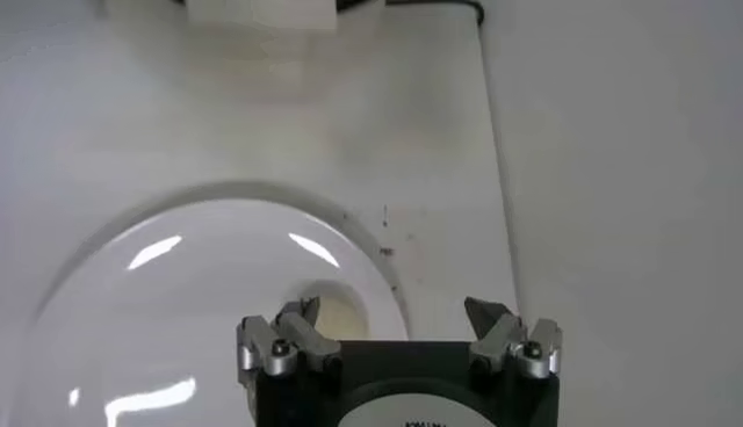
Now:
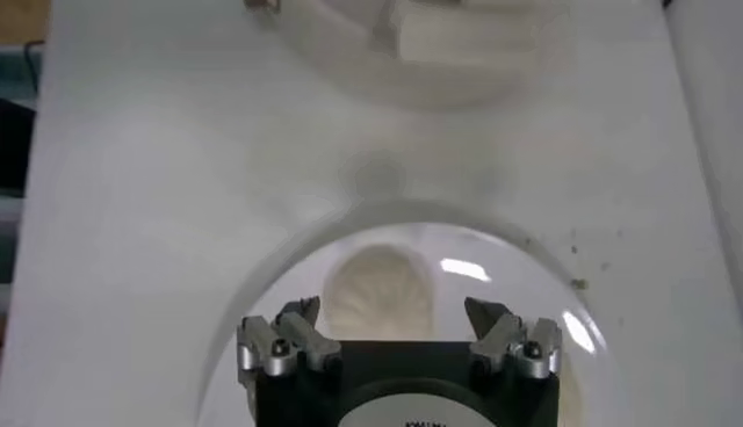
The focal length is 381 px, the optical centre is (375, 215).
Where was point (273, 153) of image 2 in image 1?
[109, 136]
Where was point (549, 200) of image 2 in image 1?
[366, 182]
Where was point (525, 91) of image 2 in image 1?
[352, 88]
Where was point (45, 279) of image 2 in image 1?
out of view
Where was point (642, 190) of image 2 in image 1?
[447, 176]
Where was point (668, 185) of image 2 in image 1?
[468, 171]
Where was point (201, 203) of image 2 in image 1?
[32, 181]
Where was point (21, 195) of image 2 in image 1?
out of view
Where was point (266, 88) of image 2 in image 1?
[104, 76]
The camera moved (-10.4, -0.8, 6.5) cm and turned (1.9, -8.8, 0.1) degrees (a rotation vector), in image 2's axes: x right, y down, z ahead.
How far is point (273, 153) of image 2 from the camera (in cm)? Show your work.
Same point in image 1: (109, 136)
Lens distortion: small
Corrected for the turn = (109, 136) rotated by (-1.9, 8.8, -0.1) degrees = (189, 156)
Shift in x = 189 - 273 = -84 px
Pixels from centre = 189 - 375 = -186 px
Depth = (focal length × move right - pixels from centre × move ahead) / shift = (381 × (-10.4) - (-186) × 6.5) / (-84) = (-3962.4 - (-1209)) / (-84) = -2753.4 / (-84) = 32.8 cm
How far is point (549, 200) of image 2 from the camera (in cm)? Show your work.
Same point in image 1: (366, 182)
Lens distortion: small
Corrected for the turn = (366, 182) rotated by (-1.9, 8.8, -0.1) degrees = (425, 194)
Shift in x = 425 - 549 = -124 px
Pixels from centre = 425 - 375 = 50 px
Depth = (focal length × move right - pixels from centre × move ahead) / shift = (381 × (-10.4) - 50 × 6.5) / (-124) = (-3962.4 - 325) / (-124) = -4287.4 / (-124) = 34.6 cm
